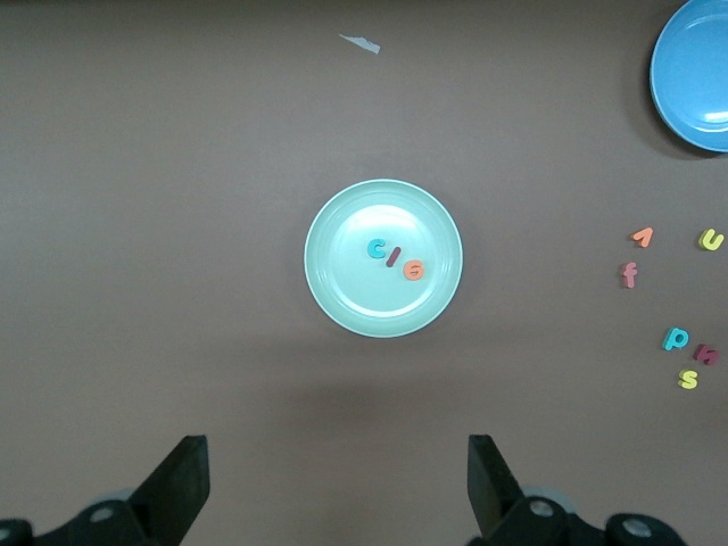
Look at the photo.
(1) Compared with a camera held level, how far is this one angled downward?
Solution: approx. 86°
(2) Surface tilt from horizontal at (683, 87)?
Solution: approx. 1°
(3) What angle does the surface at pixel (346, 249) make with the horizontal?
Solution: approx. 2°
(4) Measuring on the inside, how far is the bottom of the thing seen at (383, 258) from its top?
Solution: approx. 0.7 inches
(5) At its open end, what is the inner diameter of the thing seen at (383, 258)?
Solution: approx. 7.3 inches
